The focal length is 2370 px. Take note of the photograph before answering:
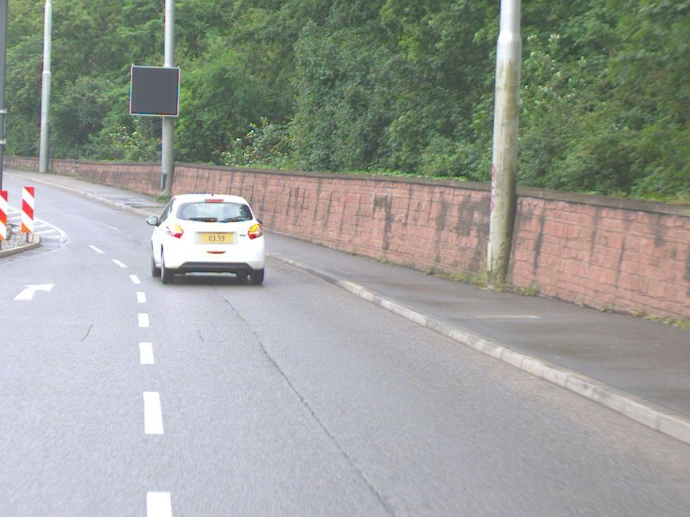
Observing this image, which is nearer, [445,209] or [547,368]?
[547,368]

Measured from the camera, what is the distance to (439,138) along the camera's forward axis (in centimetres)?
4989

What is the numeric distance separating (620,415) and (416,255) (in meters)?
28.1

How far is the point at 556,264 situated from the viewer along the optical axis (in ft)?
112

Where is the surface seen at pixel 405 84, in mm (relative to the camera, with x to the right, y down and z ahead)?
(1411, -4053, 55575)

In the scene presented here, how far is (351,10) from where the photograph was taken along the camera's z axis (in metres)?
66.4

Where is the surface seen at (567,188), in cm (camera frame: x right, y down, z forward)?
(350, -110, 3738)

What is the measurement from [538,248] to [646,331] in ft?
33.9

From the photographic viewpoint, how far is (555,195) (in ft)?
113

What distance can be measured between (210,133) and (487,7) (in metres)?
34.5

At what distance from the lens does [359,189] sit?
50864mm

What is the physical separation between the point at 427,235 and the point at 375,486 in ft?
103

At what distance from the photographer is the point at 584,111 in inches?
1472

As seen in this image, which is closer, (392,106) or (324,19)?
(392,106)

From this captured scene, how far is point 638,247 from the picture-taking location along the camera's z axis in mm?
29526

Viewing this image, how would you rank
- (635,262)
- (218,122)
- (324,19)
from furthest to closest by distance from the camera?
(218,122) > (324,19) > (635,262)

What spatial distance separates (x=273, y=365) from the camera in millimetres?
20595

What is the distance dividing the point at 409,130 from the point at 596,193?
1695 cm

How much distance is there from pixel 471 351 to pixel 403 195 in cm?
2320

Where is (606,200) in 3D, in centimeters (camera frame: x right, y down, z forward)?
(343, -75, 3122)

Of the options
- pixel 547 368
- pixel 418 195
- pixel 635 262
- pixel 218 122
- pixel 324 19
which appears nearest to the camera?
pixel 547 368

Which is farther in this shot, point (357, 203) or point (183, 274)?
point (357, 203)

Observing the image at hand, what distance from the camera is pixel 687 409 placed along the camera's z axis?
16.0 m
